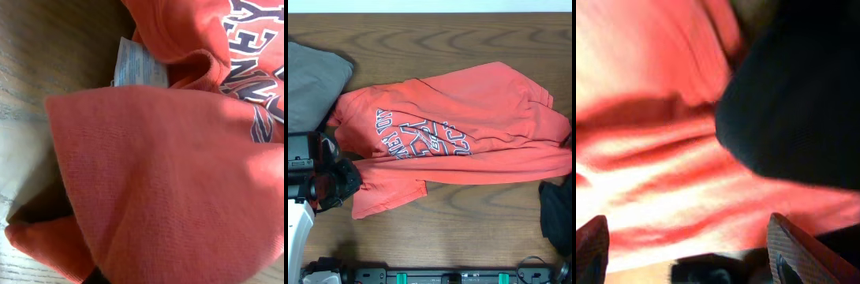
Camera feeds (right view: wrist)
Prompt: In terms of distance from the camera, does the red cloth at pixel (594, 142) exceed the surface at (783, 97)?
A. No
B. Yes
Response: B

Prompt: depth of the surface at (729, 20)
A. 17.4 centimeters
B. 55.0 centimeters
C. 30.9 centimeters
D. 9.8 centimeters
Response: D

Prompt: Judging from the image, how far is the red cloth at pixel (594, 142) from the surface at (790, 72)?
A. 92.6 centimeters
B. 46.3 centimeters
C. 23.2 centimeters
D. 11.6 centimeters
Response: D

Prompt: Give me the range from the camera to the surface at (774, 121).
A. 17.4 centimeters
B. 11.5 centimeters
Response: B

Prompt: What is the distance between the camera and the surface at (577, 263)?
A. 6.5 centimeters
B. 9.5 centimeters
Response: A

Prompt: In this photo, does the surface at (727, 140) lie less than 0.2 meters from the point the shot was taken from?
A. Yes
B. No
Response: A

